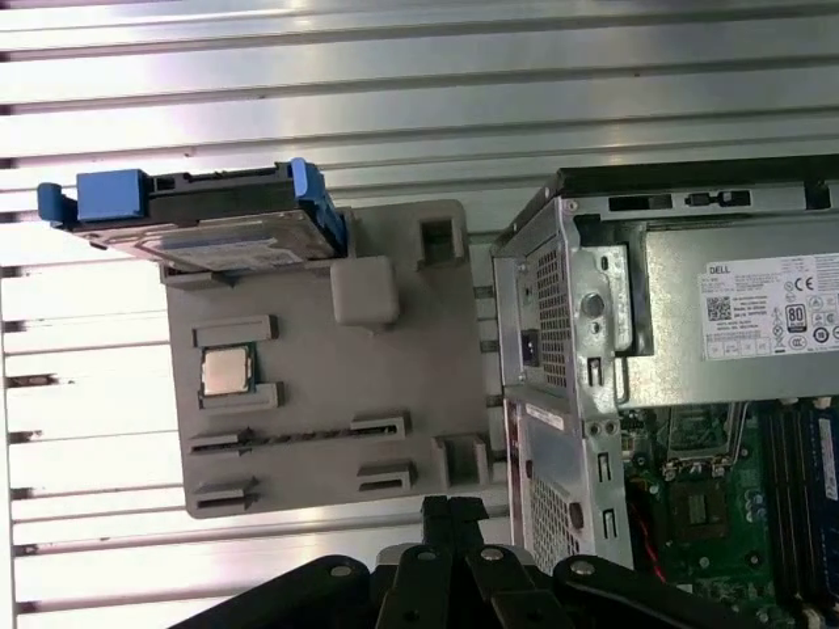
the small square chip width (real)	3cm
which nearer the disk vs the holder	The disk
